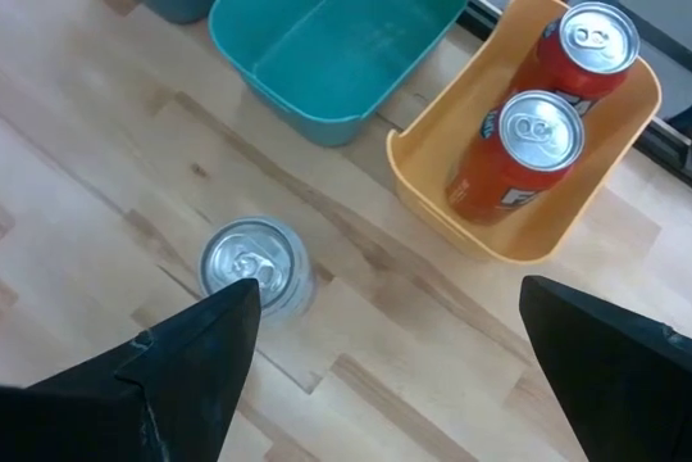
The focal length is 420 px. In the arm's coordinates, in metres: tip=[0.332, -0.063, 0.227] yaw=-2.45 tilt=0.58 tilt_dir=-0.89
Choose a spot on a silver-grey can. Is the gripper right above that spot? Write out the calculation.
Silver-grey can: at (253, 262)
Spot straight below the gripper: (370, 315)
Error right in the image ≈ -0.070 m
Error up in the image ≈ 0.027 m
Image right, in the arm's axes = (cos(yaw), sin(yaw)) = (cos(-2.45), sin(-2.45)) = (-0.770, -0.638)
Image up, in the arm's axes = (-sin(yaw), cos(yaw)) = (0.638, -0.770)
Move = error right · image right + error up · image up = -0.070 · (-0.770, -0.638) + 0.027 · (0.638, -0.770) = (0.071, 0.024) m
New position = tip + move = (0.332, -0.063) + (0.071, 0.024) = (0.403, -0.039) m
Distance to move = √(0.071² + 0.024²) = 0.075 m
Lined up (within 0.02 m)? 0.075 ≥ 0.02, so no
